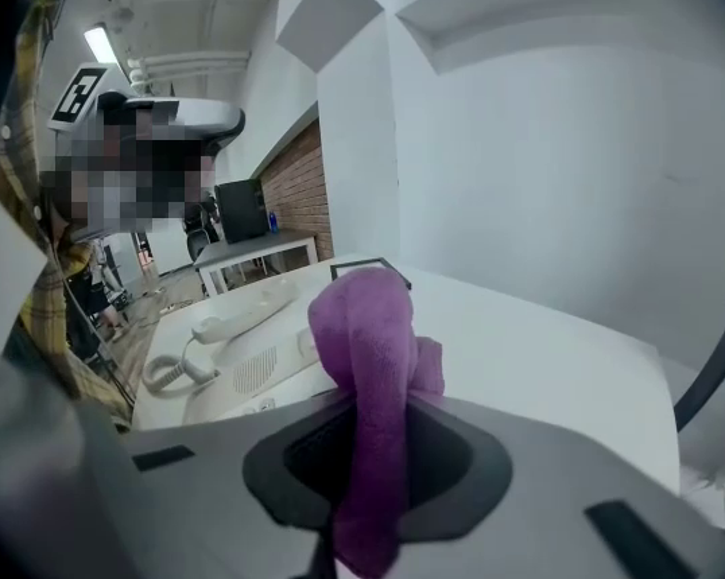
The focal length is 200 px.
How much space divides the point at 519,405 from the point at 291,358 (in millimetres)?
226

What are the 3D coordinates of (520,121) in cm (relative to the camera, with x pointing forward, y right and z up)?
(22.0, 25.3, 27.9)

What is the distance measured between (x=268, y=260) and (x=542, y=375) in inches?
130.12

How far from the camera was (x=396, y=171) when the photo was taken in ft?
1.493

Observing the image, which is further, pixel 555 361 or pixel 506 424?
pixel 555 361

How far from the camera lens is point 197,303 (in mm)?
454

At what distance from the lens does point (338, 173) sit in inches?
26.07

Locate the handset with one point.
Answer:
(231,317)

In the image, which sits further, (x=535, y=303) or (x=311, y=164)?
(x=311, y=164)

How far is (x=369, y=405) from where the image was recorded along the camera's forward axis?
0.086 m

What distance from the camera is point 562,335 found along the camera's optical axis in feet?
0.707

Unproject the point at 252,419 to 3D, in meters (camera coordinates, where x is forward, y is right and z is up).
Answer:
(0.067, -0.043, -0.050)

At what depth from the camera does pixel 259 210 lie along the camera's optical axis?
1617 mm

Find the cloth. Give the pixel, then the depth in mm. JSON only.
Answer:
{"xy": [365, 395], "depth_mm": 87}

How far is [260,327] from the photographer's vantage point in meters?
0.334

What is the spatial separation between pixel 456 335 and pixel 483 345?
0.129 feet

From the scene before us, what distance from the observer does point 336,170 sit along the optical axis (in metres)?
0.672

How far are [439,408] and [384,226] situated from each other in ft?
1.748

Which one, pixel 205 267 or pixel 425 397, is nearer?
pixel 425 397
